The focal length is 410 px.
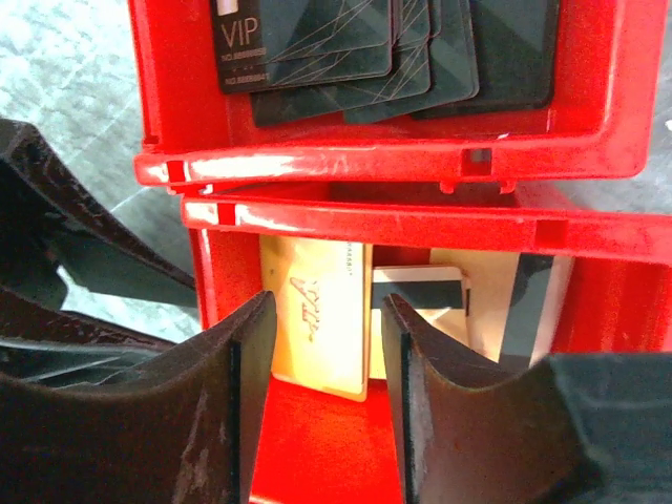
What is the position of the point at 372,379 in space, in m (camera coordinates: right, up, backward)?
(0.014, -0.065, -0.205)

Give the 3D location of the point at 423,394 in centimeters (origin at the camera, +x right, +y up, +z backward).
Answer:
(1.5, -2.7, -7.8)

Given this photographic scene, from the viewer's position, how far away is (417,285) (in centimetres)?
17.6

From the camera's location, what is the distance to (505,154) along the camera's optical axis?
0.315 ft

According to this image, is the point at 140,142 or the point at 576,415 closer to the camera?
the point at 576,415

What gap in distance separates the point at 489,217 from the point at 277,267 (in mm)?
119

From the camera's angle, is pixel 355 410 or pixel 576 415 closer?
pixel 576 415

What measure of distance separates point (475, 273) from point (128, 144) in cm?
19.5

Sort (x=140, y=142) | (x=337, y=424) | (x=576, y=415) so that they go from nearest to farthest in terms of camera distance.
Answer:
(x=576, y=415), (x=337, y=424), (x=140, y=142)

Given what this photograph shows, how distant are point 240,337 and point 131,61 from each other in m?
0.19

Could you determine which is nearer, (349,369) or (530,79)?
(530,79)

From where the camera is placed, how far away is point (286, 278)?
0.20 m

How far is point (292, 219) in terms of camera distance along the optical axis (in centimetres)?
11.9

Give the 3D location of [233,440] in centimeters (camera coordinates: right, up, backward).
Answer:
(-2.4, -4.2, -8.9)

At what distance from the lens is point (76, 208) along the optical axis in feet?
0.58

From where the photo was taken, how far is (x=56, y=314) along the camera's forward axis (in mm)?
159

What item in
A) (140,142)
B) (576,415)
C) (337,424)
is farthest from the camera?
(140,142)

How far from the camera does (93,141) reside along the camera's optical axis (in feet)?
0.77

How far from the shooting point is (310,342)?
0.663ft

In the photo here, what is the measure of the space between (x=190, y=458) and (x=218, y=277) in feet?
0.39

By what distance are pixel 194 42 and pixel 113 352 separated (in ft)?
0.45

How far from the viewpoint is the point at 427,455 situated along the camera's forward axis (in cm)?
7.6

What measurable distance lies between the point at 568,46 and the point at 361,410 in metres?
0.17
